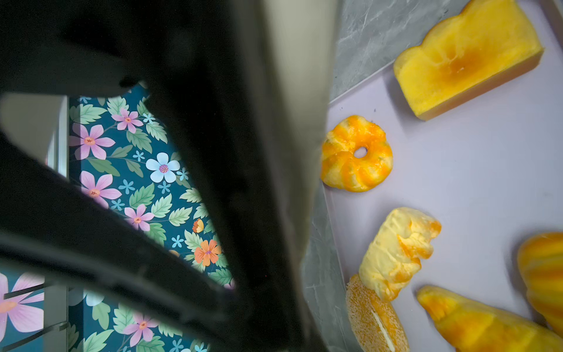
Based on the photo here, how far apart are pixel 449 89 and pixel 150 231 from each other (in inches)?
25.07

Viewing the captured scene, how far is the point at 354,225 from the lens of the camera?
316 mm

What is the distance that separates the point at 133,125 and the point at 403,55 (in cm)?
63.6

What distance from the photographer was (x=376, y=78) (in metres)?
0.284

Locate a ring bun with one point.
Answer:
(356, 154)

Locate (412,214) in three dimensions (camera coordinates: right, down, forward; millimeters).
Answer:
(159, 38, 219)

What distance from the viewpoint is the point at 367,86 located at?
11.63 inches

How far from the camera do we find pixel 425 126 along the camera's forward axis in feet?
0.799

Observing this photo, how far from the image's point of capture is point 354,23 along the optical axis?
311 mm

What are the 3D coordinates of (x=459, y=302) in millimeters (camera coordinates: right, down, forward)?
(202, 124, 209)

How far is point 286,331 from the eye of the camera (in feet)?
0.211

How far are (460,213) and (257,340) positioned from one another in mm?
269

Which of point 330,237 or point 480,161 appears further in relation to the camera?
point 330,237

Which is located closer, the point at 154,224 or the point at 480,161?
the point at 480,161

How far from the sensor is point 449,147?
22.6cm

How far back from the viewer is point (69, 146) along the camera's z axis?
466 mm

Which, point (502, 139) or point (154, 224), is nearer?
point (502, 139)

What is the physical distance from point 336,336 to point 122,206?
0.555m

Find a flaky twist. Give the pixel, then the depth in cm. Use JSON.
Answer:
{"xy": [396, 253], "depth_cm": 22.0}
